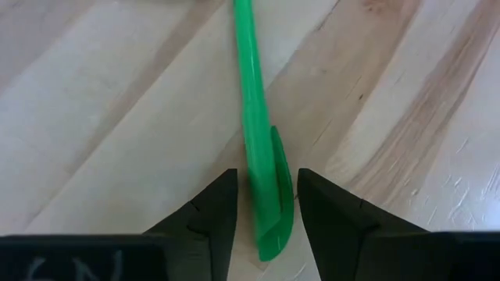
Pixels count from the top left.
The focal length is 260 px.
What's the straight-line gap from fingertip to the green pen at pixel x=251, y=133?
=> 23 mm
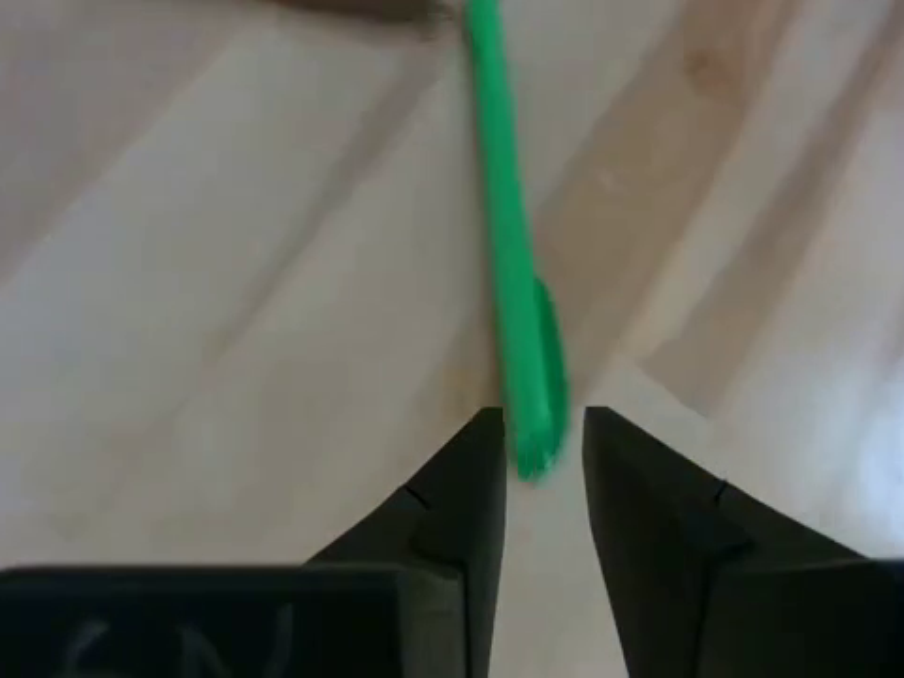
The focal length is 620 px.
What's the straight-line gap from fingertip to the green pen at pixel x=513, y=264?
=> 72 mm
